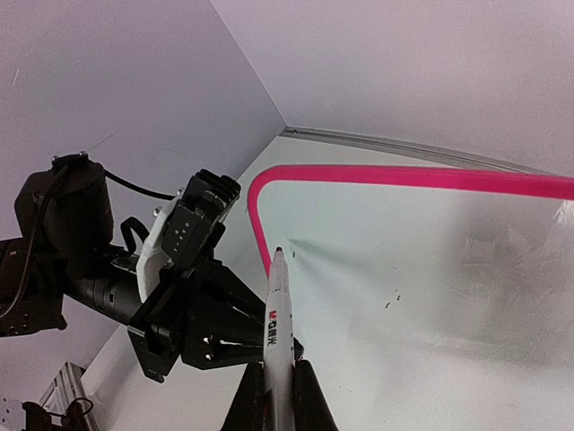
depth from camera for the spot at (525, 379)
4.0 inches, roughly.
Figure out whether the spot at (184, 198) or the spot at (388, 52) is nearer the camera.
The spot at (184, 198) is closer.
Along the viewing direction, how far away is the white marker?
Looks like 4.3 inches.
